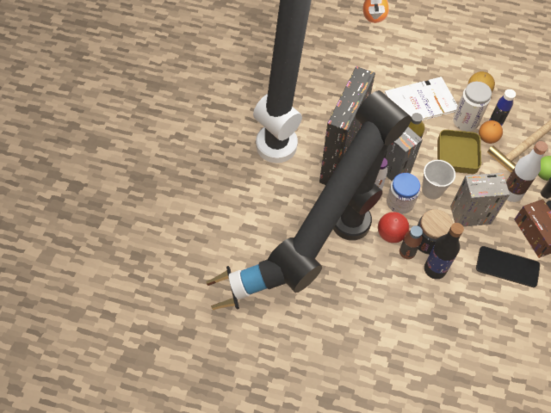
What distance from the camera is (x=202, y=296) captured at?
1.73 metres

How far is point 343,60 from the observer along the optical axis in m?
2.12

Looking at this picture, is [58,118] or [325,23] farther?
[325,23]

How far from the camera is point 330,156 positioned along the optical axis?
1.77 m

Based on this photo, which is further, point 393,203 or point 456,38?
point 456,38

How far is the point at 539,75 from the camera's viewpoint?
6.910 ft

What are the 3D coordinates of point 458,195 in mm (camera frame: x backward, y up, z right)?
(-1797, 29, 485)

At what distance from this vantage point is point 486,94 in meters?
1.89

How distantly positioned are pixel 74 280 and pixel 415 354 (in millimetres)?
882

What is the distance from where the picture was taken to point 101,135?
6.464ft

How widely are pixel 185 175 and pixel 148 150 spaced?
0.463 feet

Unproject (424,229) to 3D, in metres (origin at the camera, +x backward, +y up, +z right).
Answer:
(-1.722, -0.058, 0.377)

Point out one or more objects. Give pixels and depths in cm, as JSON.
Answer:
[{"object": "tray", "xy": [460, 151], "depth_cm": 195.9}]

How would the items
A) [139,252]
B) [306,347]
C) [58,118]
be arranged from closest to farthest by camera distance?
[306,347] < [139,252] < [58,118]

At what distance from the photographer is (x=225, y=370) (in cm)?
163.9

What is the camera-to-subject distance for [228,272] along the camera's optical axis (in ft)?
4.86

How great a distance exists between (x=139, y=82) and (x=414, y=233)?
960 millimetres

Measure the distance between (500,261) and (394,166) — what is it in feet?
1.23
